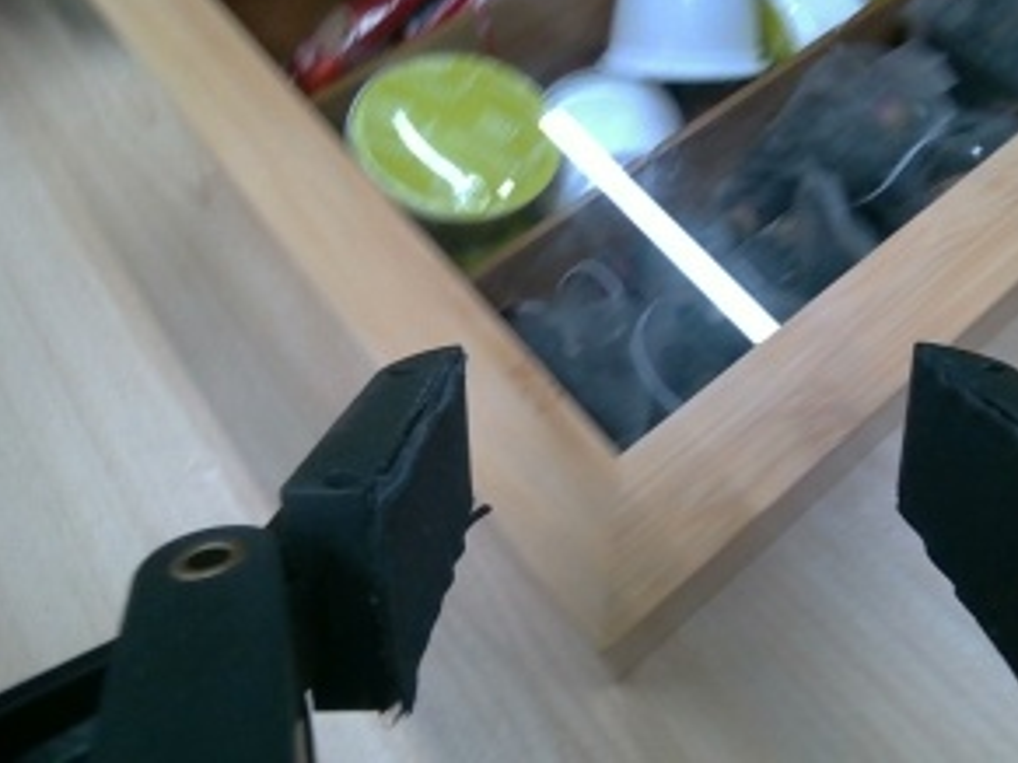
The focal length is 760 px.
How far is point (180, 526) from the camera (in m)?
0.22
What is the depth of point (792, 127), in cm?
19.6
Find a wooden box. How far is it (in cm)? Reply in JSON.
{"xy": [634, 523], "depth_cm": 14.0}
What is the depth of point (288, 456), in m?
0.23
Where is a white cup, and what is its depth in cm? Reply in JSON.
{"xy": [687, 33], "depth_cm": 21.3}
